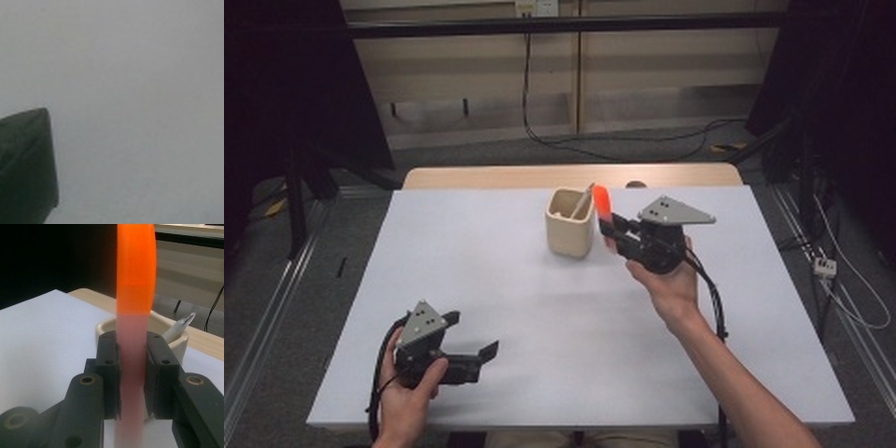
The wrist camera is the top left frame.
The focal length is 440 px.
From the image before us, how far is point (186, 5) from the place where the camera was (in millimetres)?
231

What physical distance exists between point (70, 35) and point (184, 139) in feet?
0.259

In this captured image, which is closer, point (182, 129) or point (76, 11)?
point (182, 129)

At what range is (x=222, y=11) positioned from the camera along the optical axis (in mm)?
227

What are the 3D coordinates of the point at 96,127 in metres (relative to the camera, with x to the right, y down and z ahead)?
(-0.005, 0.006, 0.180)

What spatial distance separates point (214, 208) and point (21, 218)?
8.9 centimetres

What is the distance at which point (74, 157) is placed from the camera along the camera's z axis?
0.171 m

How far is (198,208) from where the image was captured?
0.507 ft

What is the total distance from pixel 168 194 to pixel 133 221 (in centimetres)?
1.6

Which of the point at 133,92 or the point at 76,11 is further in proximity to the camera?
the point at 76,11

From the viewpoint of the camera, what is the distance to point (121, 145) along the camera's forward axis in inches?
6.85

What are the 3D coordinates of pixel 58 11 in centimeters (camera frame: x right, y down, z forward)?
(-2.6, -5.0, 22.8)

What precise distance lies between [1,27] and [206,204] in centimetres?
13.0

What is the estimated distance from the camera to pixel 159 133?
17.6 cm

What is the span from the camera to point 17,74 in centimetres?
20.0

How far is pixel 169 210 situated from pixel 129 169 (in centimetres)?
2.2

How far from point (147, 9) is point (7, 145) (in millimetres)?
162

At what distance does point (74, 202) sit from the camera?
0.159 meters

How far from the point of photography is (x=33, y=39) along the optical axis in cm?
21.5

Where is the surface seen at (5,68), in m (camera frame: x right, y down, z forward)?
(-0.045, -0.019, 0.203)
